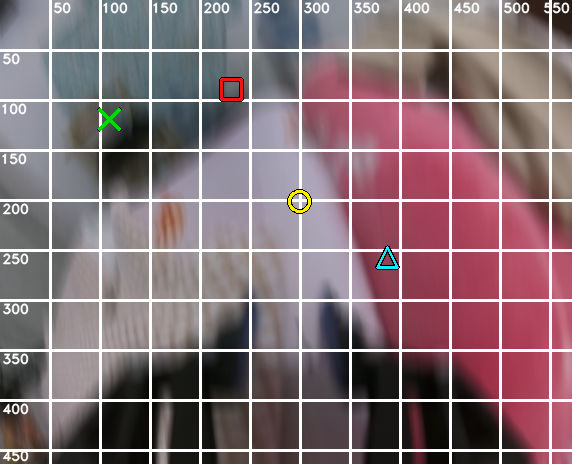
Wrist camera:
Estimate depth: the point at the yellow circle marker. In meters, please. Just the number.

0.155

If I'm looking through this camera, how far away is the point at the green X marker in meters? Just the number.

1.147

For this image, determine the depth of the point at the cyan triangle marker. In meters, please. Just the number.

0.113

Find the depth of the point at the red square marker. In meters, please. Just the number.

1.258

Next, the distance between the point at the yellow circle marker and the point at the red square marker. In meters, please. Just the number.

1.427

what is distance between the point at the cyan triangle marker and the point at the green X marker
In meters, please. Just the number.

1.752

